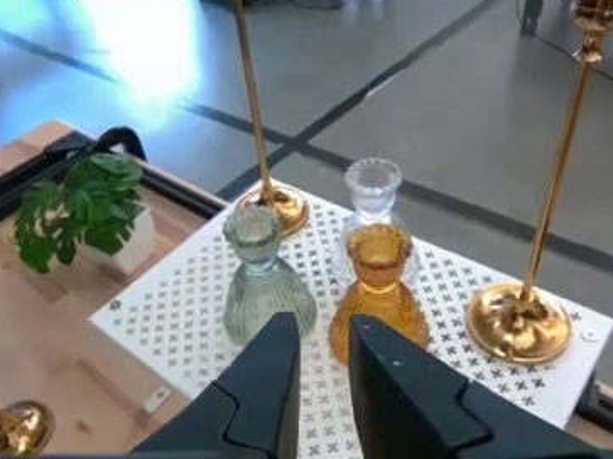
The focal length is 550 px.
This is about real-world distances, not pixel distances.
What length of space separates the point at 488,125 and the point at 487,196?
0.464 m

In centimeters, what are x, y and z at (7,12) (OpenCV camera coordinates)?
(-217.7, -157.8, 391.8)

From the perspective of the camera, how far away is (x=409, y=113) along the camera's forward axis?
244.7 centimetres

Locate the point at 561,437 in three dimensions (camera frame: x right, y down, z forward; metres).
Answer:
(0.029, 0.024, 0.063)

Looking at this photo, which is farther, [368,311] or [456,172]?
[456,172]

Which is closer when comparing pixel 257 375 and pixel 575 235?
pixel 257 375

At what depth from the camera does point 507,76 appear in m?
2.601

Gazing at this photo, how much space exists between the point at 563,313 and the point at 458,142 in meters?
1.967

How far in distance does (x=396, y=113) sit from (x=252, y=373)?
97.22 inches

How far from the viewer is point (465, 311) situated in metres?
0.397

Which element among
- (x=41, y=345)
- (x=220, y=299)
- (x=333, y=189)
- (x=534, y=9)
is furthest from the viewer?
(x=534, y=9)

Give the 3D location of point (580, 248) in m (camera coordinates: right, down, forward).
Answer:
(0.868, 0.063, 1.774)

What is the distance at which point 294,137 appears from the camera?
2.385 metres

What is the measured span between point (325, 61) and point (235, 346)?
2.681 meters

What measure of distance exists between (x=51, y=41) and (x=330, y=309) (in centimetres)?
367.6

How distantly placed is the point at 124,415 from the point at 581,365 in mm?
390

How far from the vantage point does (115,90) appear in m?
2.859

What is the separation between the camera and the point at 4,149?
2.883 feet

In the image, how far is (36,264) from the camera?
58.8 centimetres

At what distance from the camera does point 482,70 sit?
2.676m

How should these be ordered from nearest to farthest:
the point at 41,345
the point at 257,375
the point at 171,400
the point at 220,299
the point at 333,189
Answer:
the point at 257,375 < the point at 220,299 < the point at 171,400 < the point at 41,345 < the point at 333,189

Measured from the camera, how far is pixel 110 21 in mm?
3588

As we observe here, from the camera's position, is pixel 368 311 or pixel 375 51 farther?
pixel 375 51
